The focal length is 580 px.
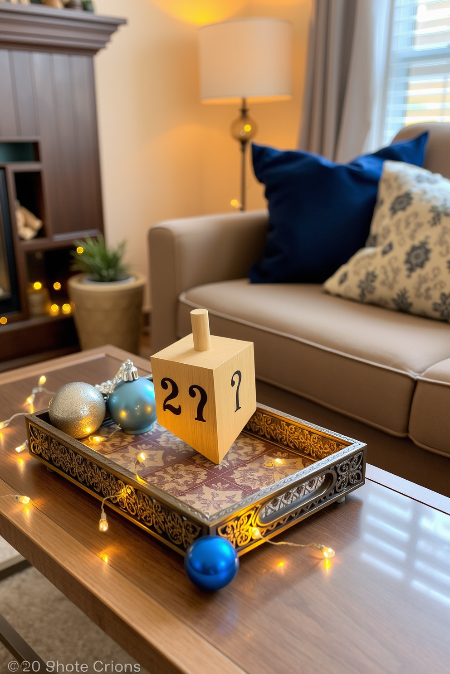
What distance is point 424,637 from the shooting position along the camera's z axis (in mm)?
590

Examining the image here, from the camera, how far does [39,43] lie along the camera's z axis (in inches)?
84.7

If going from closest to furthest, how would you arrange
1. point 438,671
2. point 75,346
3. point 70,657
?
point 438,671 → point 70,657 → point 75,346

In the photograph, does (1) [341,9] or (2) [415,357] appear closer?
(2) [415,357]

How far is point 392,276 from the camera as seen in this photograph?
158cm

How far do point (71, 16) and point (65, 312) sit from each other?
1185mm

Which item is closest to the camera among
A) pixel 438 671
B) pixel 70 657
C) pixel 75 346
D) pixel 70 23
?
pixel 438 671

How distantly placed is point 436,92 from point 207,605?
7.61ft

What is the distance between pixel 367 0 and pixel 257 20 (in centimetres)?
44

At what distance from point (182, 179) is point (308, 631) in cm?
291

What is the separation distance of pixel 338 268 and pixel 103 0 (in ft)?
5.84

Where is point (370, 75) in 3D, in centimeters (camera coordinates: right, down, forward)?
(59, -106, 235)

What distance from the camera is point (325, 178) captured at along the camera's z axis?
5.91 ft

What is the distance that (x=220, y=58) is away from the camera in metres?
2.45

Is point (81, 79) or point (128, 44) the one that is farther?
point (128, 44)

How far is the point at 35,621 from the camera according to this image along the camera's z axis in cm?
117

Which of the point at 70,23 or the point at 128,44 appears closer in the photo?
the point at 70,23

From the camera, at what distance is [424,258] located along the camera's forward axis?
59.8 inches

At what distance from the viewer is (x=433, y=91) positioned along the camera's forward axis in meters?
2.36

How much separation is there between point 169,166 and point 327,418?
2.11 meters

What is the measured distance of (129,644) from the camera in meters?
0.62

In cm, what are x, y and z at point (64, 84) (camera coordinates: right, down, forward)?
(-64, -100, 230)

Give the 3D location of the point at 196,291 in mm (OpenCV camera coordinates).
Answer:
(-90, -145, 1848)
